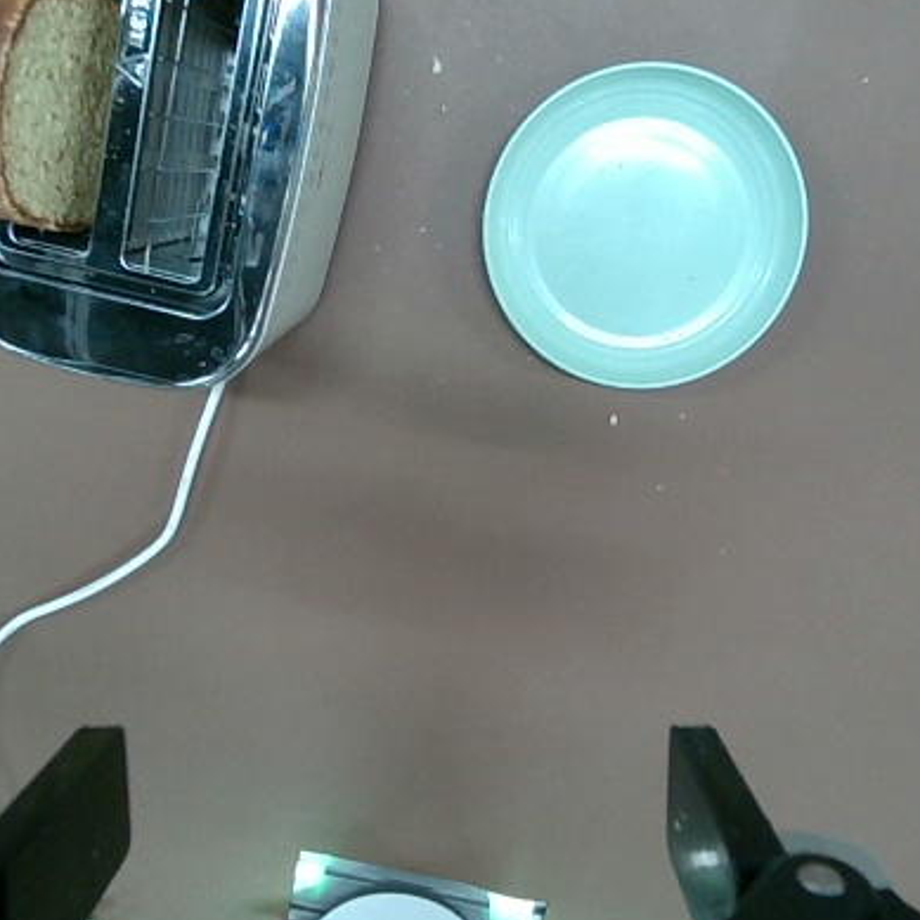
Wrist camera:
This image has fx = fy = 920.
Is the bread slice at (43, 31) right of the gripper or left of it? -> Left
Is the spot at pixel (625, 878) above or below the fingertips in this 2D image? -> Below
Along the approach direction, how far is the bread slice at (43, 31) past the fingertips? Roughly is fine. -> 9 inches
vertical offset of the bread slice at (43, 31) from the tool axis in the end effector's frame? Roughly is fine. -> Up by 8 inches
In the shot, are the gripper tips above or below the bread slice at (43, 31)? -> Below
